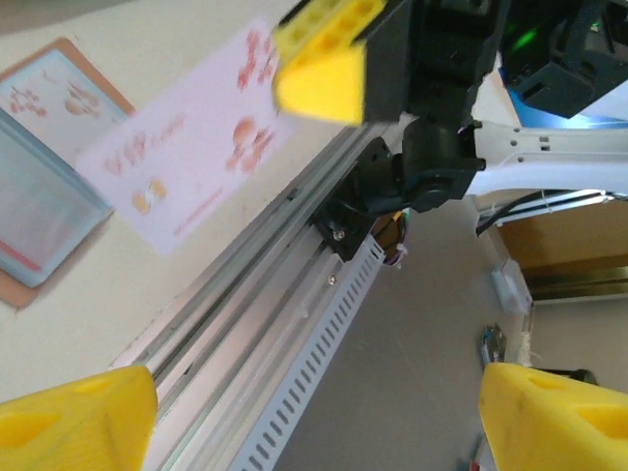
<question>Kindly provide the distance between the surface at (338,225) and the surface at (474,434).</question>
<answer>41 cm</answer>
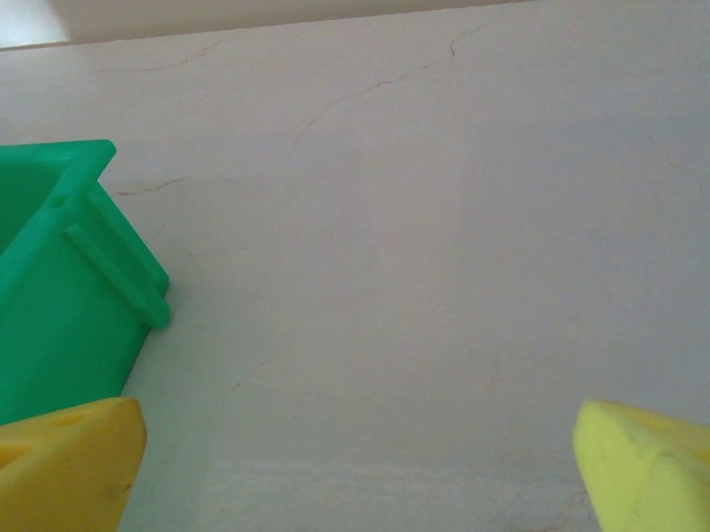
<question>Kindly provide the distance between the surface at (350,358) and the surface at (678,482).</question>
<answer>12 cm</answer>
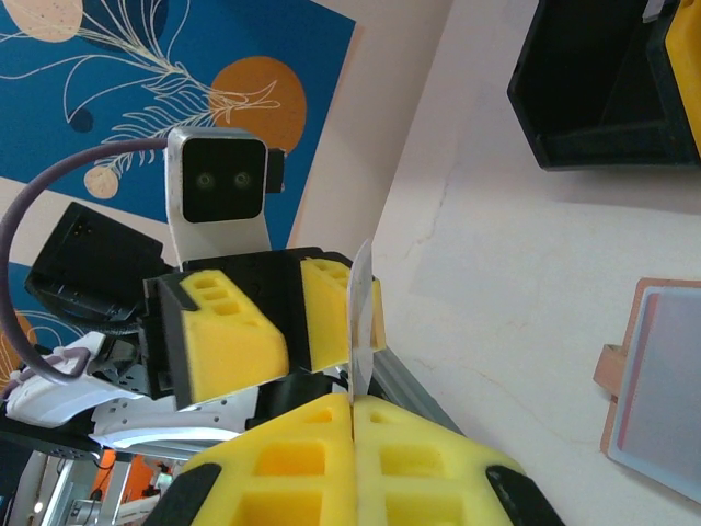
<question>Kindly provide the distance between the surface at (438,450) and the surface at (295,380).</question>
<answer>39 cm</answer>
